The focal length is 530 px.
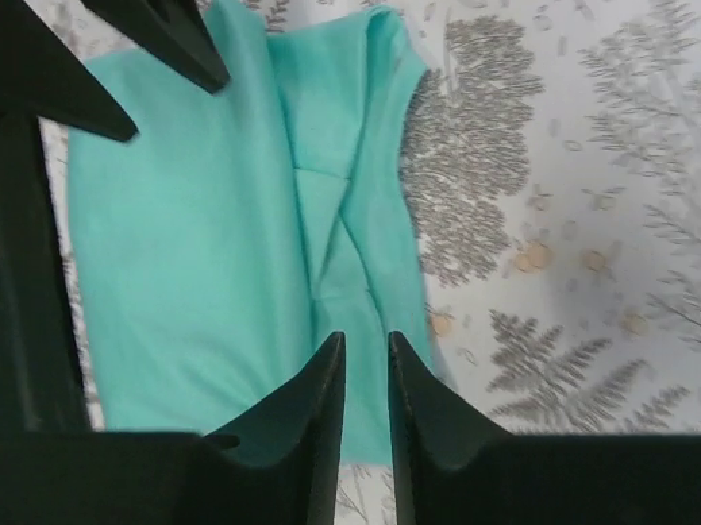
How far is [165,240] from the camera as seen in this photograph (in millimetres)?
307

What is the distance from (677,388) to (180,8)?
0.253 m

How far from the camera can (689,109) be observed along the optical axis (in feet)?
0.721

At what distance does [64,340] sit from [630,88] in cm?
39.5

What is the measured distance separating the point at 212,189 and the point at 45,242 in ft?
0.605

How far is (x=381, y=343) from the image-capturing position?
278 millimetres

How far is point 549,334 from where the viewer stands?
0.246 m

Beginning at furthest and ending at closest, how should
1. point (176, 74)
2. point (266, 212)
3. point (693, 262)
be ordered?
point (176, 74) > point (266, 212) > point (693, 262)

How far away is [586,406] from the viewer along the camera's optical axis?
239 millimetres

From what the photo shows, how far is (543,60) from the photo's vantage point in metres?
0.245

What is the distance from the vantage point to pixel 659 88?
0.224 metres

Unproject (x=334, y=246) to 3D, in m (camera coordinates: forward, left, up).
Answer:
(0.287, 0.008, 0.009)

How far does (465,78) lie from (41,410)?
38.6cm

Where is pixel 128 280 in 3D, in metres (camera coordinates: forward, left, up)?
(0.314, 0.129, -0.010)

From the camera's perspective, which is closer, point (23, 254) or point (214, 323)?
point (214, 323)

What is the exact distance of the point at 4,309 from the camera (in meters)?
0.423

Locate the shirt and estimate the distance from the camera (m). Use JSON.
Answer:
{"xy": [207, 215], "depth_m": 0.298}

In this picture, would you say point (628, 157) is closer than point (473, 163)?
Yes
